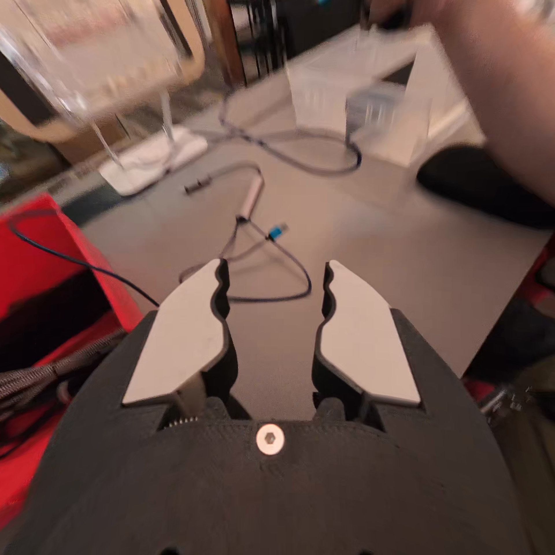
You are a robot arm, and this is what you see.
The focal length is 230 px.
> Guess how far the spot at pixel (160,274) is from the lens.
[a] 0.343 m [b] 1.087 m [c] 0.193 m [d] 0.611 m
a
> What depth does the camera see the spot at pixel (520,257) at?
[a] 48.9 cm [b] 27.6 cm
b
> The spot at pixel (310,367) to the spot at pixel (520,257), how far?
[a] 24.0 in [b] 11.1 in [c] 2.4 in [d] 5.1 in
b
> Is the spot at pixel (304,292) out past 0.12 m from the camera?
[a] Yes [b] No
a
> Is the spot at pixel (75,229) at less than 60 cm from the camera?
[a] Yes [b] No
a
